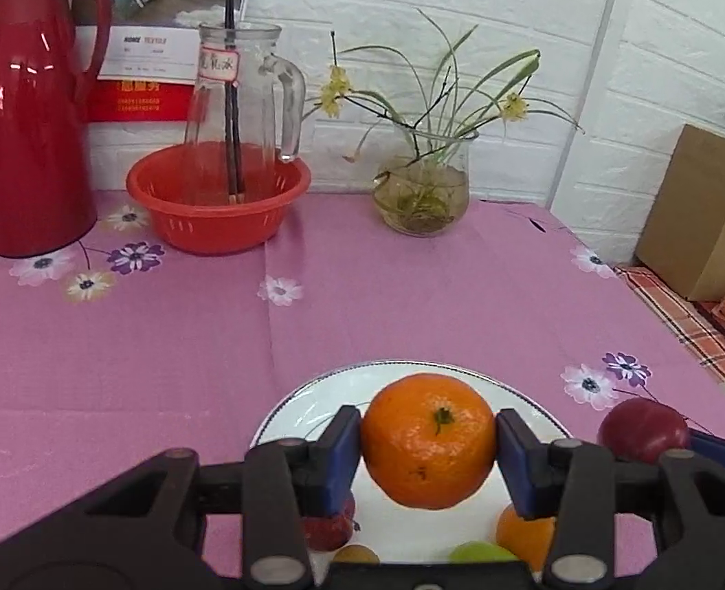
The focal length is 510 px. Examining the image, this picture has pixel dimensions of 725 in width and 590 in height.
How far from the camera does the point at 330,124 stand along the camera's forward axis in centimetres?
57.4

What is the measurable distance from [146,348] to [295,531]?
32.6 centimetres

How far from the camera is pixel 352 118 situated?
57.5cm

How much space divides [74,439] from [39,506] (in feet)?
0.178

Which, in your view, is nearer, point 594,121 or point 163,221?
point 163,221

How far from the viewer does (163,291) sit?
0.416m

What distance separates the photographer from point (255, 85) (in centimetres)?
41.6

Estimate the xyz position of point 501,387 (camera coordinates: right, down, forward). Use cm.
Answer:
(9.1, 6.1, 32.6)

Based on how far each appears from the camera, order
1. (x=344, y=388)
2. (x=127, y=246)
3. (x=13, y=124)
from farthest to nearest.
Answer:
1. (x=127, y=246)
2. (x=13, y=124)
3. (x=344, y=388)

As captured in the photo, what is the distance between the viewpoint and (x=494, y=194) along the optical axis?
676 millimetres

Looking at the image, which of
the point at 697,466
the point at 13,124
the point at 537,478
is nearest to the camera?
the point at 697,466

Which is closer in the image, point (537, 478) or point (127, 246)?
point (537, 478)

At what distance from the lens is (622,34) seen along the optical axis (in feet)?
1.821

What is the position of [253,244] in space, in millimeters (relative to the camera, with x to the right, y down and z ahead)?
(-105, -48, 482)

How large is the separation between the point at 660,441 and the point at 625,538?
6.47 inches

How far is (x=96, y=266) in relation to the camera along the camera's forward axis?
0.434m

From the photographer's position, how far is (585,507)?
0.070 m

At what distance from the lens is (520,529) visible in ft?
0.744

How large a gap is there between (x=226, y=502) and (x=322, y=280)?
1.212 ft

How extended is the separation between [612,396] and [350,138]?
1.336ft

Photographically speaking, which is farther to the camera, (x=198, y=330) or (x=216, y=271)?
(x=216, y=271)

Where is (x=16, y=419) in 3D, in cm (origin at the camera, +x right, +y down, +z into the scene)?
(-23.8, 8.2, 28.2)

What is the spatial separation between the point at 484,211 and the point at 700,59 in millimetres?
436
